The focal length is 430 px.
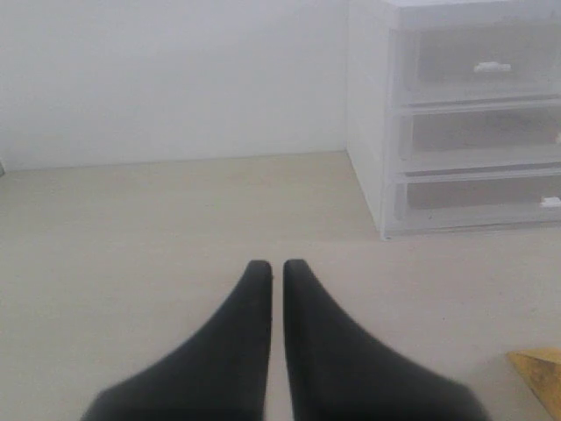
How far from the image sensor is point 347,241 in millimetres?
481

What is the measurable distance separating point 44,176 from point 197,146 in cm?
24.7

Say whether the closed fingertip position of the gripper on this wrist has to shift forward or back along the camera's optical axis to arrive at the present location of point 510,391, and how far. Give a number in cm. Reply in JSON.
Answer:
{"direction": "forward", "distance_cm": 18.9}

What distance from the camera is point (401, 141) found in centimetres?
43.5

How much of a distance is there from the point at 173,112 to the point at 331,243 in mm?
343

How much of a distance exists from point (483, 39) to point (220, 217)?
1.129 ft

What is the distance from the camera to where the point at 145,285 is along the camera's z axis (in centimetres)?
43.8

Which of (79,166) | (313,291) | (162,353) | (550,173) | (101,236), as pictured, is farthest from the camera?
(79,166)

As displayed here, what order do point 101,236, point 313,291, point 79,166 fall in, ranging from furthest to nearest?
1. point 79,166
2. point 101,236
3. point 313,291

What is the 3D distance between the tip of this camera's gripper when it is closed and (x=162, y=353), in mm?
280

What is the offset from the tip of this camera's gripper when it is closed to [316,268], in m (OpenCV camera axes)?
(0.037, 0.048, 0.322)

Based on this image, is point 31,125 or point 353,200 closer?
point 353,200

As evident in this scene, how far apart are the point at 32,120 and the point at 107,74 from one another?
147mm

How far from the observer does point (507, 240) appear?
1.517 feet

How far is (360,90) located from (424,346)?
31.3 centimetres

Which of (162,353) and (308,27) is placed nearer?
(162,353)

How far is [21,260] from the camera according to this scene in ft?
1.615

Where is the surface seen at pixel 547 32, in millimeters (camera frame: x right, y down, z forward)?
(232, -138, 377)

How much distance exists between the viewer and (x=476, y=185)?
0.457m

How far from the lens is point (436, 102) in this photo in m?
0.415

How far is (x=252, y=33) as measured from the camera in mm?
612

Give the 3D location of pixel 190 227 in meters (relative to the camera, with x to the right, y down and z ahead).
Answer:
(-0.108, 0.045, 0.529)

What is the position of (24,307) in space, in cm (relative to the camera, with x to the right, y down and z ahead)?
(-24.7, 11.3, 42.3)

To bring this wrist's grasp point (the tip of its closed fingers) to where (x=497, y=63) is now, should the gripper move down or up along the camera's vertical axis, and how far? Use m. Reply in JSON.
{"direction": "up", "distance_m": 0.147}

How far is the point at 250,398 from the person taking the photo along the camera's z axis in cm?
5.3

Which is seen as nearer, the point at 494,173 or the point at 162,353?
the point at 162,353

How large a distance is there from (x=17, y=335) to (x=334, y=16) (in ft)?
1.733
